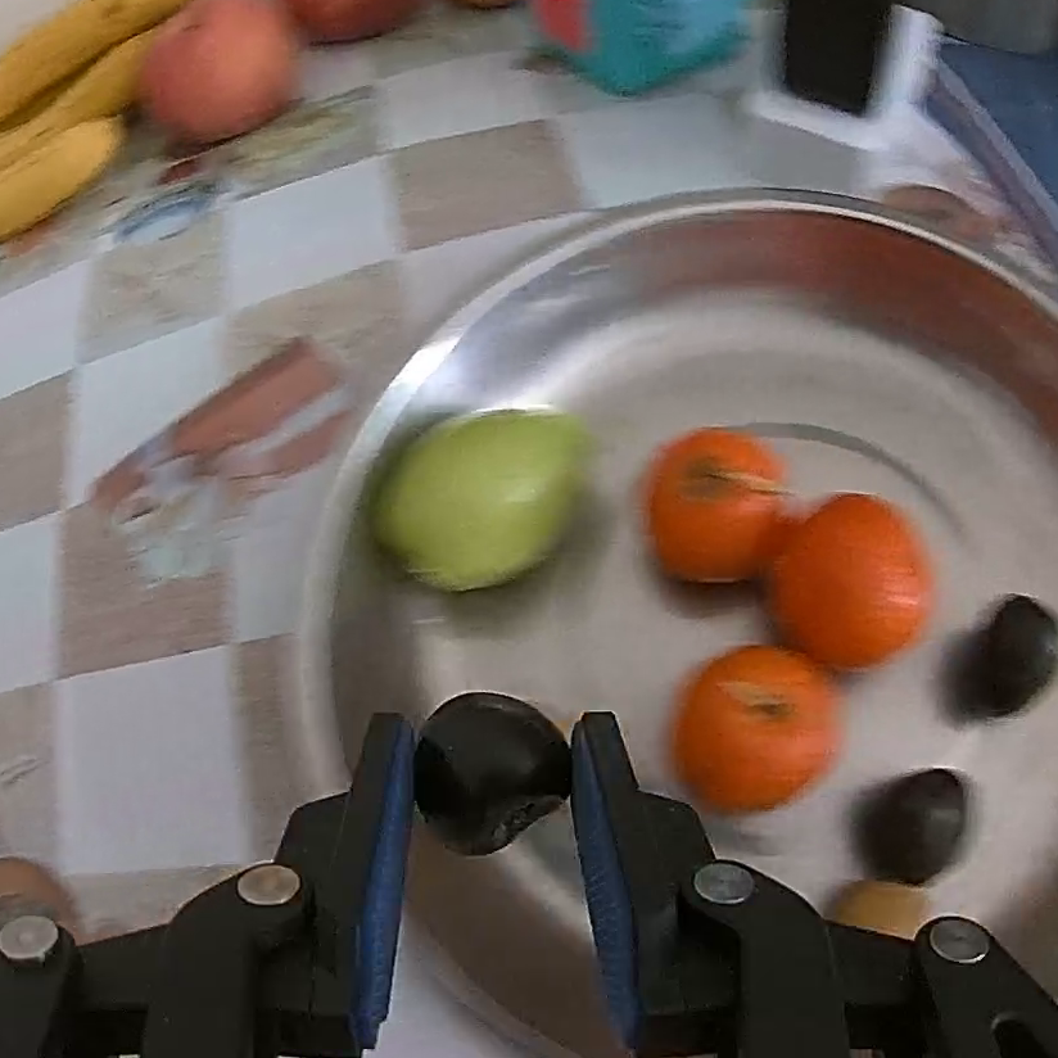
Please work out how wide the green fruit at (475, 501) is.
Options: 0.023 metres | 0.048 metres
0.048 metres
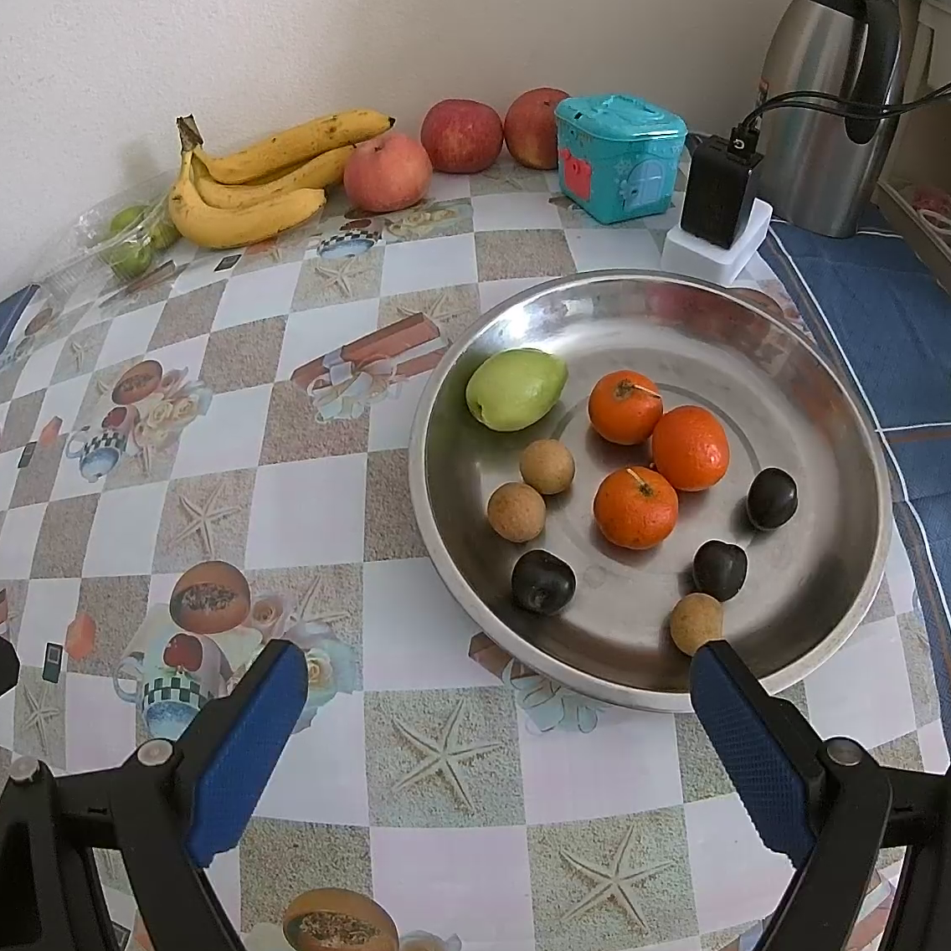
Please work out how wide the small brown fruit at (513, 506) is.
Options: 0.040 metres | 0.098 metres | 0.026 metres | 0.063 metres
0.026 metres
